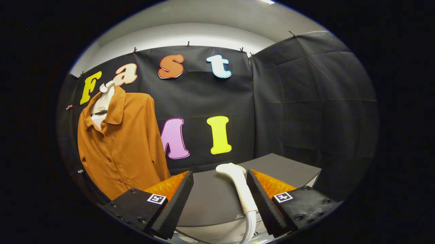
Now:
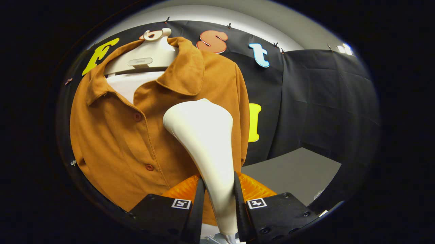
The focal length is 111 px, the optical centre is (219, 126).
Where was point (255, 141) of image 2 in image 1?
[227, 151]
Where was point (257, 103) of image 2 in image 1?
[222, 115]
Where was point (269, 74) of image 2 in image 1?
[235, 83]
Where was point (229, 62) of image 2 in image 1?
[143, 96]
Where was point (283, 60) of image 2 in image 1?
[252, 64]
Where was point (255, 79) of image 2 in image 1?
[218, 92]
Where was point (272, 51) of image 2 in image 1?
[237, 58]
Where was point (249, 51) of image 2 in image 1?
[207, 66]
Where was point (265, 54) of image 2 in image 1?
[226, 64]
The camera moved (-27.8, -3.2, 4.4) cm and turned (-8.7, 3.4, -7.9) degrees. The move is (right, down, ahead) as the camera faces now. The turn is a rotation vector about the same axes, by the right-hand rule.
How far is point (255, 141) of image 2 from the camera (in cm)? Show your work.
Same point in image 1: (227, 151)
Lens distortion: too large to triangulate
Depth: about 86.3 cm
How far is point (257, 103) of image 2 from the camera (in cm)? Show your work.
Same point in image 1: (222, 115)
Lens distortion: too large to triangulate
Depth: about 78.3 cm
